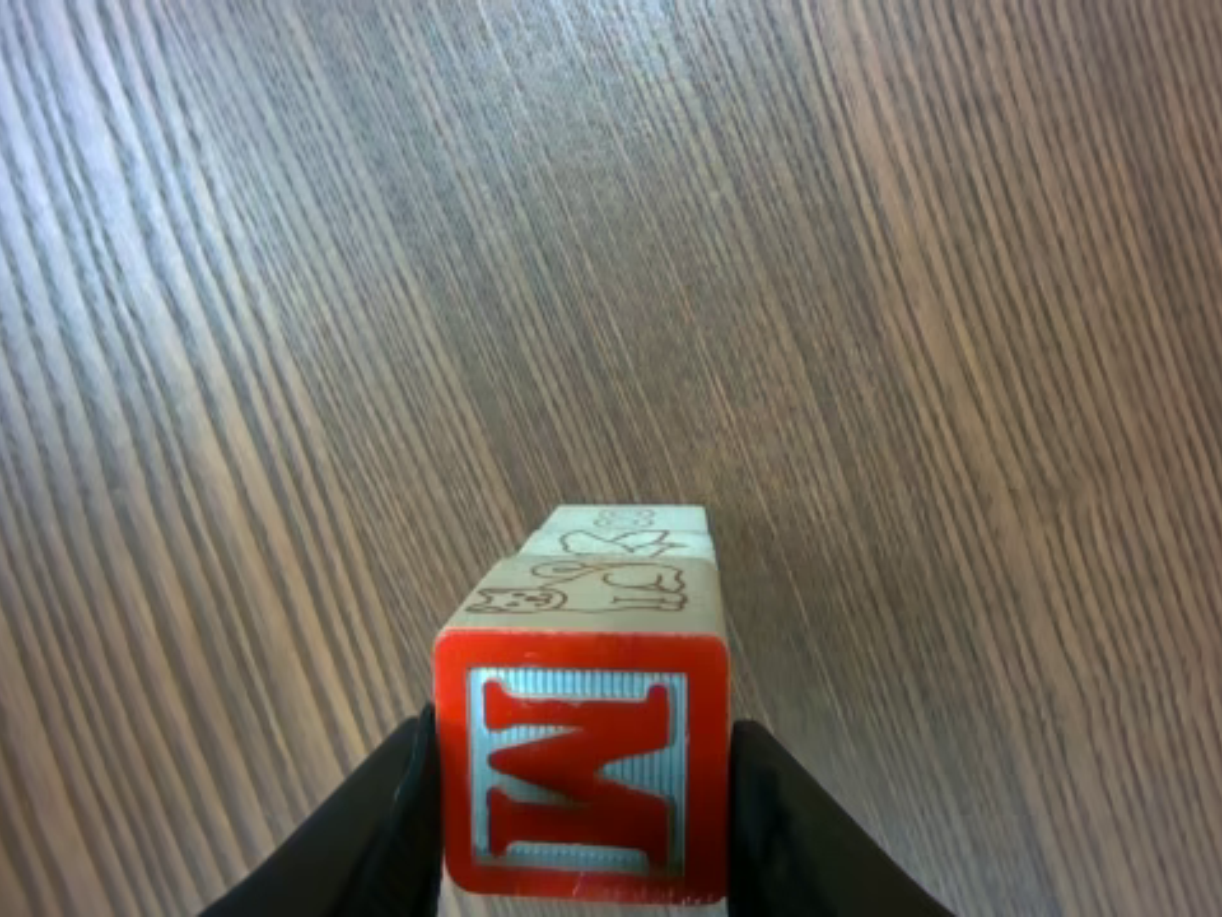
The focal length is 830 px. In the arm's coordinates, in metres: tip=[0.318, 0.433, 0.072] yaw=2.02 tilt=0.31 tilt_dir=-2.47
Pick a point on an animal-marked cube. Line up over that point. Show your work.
Animal-marked cube: pixel (579, 648)
Going straight down, the gripper lands at: (583, 759)
Gap right in the image ~ 0.000 m
Gap up in the image ~ 0.017 m
Image right, in the arm's axes = (cos(yaw), sin(yaw)) = (cos(2.02), sin(2.02)) = (-0.434, 0.901)
Image up, in the arm's axes = (-sin(yaw), cos(yaw)) = (-0.901, -0.434)
Move = gap right * image right + gap up * image up = 0.000 * (-0.434, 0.901) + 0.017 * (-0.901, -0.434) = (-0.015, -0.007) m
New position = tip + move = (0.318, 0.433) + (-0.015, -0.007) = (0.303, 0.426) m
Length of the move = sqrt((-0.015)**2 + (-0.007)**2) = 0.017 m
Lined up before the move (within 0.02 m)? 0.017 < 0.02, so yes
